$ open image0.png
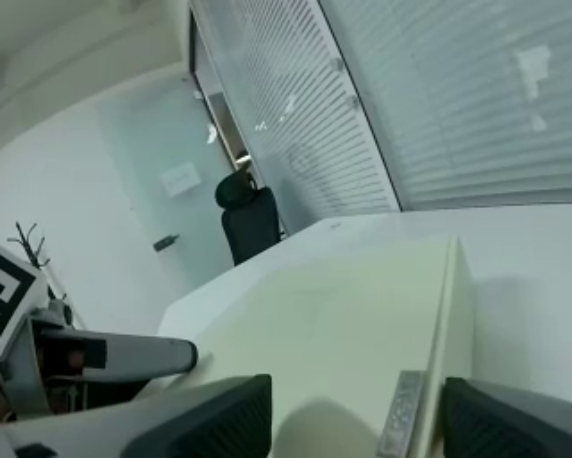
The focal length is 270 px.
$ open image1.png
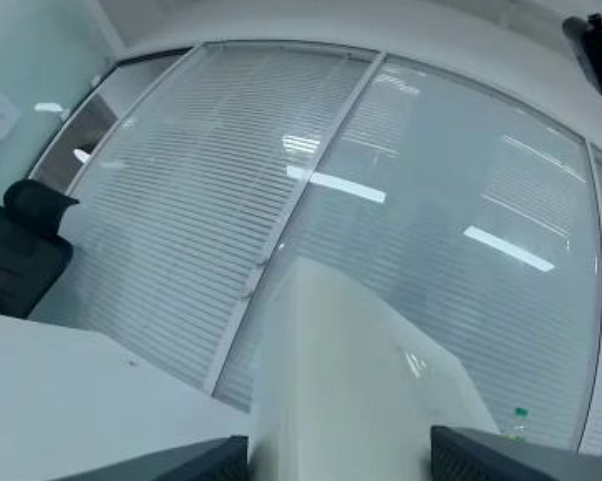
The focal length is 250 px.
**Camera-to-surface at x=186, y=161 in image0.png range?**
From where the picture was taken, the surface at x=186, y=161 in image0.png is about 2.21 meters away.

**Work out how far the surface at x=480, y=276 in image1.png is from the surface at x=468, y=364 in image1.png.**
The surface at x=480, y=276 in image1.png and the surface at x=468, y=364 in image1.png sit about 0.24 meters from each other.

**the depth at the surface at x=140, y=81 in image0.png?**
The surface at x=140, y=81 in image0.png has a depth from the camera of 2.17 meters.

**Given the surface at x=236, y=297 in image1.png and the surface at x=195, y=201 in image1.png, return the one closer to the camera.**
The surface at x=236, y=297 in image1.png and the surface at x=195, y=201 in image1.png differ in depth, and the closer of them is the surface at x=236, y=297 in image1.png.

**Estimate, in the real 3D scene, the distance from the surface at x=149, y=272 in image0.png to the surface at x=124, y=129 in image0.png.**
From the surface at x=149, y=272 in image0.png to the surface at x=124, y=129 in image0.png it is 1.15 meters.

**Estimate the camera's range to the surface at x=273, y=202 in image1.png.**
Seen from the camera, the surface at x=273, y=202 in image1.png lies at a depth of 0.77 meters.

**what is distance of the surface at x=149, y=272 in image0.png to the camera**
The surface at x=149, y=272 in image0.png lies at roughly 2.13 meters from the camera.

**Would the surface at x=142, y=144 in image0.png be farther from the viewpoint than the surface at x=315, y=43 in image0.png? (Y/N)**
Y

